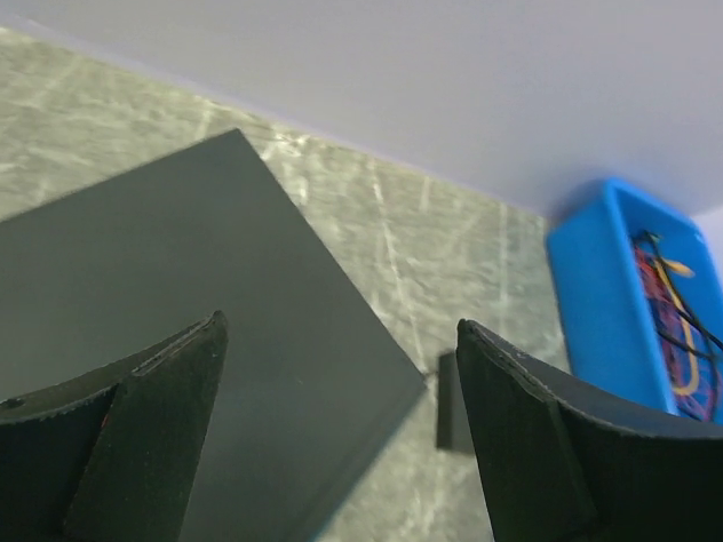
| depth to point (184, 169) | 0.343 m. |
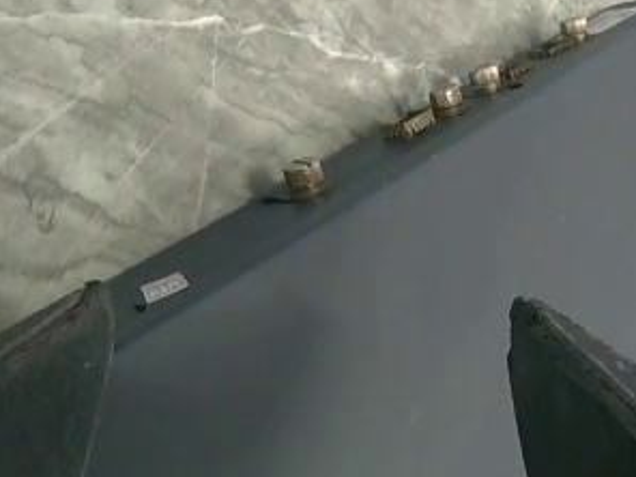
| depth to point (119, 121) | 0.204 m. |
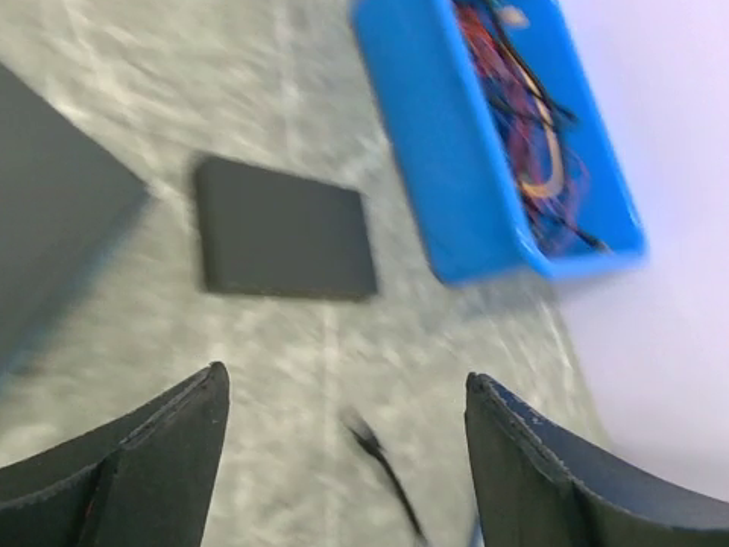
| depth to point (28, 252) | 0.305 m. |
